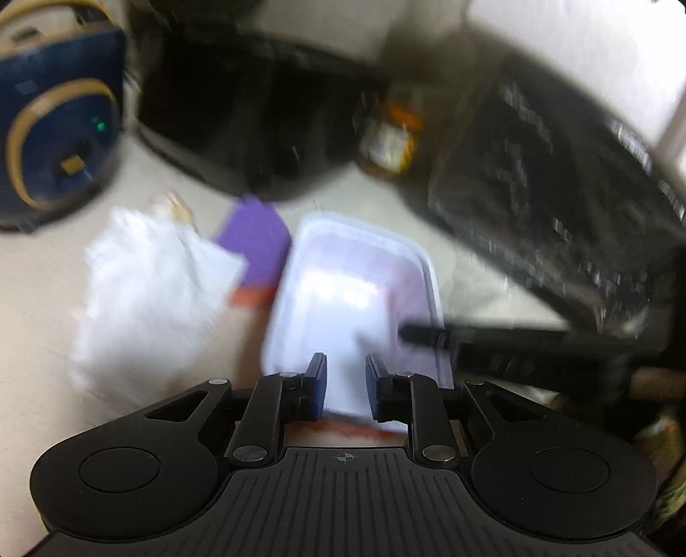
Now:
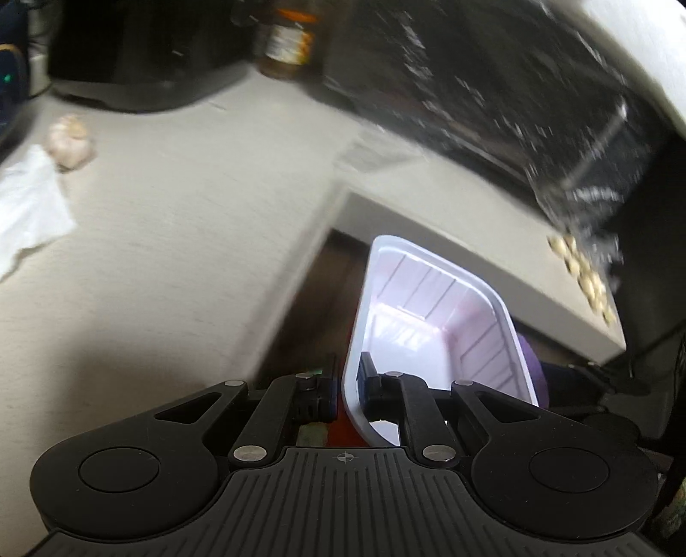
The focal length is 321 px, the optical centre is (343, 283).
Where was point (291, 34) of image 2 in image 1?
[396, 134]
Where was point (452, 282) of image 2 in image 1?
hidden
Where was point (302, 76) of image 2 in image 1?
[401, 180]
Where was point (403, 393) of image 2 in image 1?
on the gripper
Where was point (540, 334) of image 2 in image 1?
hidden
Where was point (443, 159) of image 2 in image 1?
[522, 293]
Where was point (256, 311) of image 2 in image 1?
hidden
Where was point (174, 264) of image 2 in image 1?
hidden
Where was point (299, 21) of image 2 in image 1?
[406, 122]
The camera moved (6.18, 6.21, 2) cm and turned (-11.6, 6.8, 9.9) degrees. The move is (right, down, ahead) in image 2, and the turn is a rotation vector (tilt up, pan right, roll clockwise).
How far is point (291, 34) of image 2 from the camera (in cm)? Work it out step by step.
Match in image 1: (396, 134)
Lens distortion: too large to triangulate
Depth by eye ≈ 36.4 cm
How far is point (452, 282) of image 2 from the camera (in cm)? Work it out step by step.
Match in image 1: hidden, so can't triangulate
Depth by eye ≈ 22.6 cm
